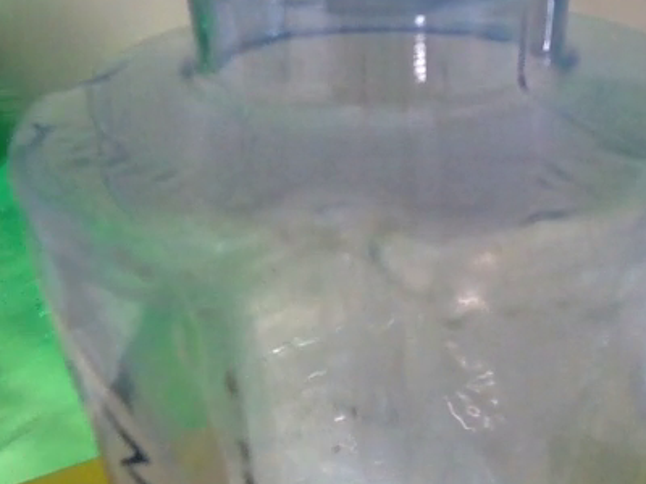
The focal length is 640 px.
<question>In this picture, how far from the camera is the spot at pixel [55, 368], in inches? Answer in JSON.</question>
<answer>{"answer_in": 6.7}</answer>
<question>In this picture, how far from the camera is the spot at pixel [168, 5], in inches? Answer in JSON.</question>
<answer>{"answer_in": 5.1}</answer>
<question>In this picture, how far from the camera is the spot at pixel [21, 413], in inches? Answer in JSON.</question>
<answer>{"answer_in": 6.8}</answer>
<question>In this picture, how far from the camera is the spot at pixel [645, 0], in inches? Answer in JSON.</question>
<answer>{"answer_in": 4.6}</answer>
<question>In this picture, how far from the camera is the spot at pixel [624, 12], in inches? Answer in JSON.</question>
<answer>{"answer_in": 4.6}</answer>
